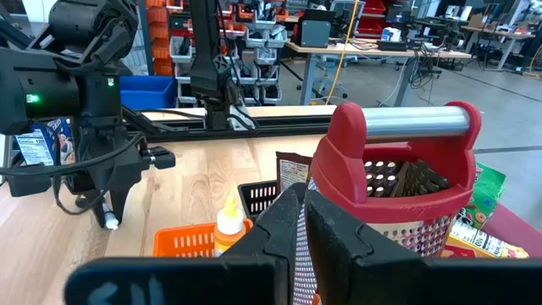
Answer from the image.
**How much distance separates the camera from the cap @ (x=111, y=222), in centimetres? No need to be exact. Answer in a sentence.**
The cap @ (x=111, y=222) lies at roughly 37 centimetres from the camera.

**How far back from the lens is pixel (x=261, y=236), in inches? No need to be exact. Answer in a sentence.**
The range from the camera to pixel (x=261, y=236) is 3 inches.

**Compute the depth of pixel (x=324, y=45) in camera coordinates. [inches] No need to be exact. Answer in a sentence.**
From the viewpoint of this photo, pixel (x=324, y=45) is 84 inches away.

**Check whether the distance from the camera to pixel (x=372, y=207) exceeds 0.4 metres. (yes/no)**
no

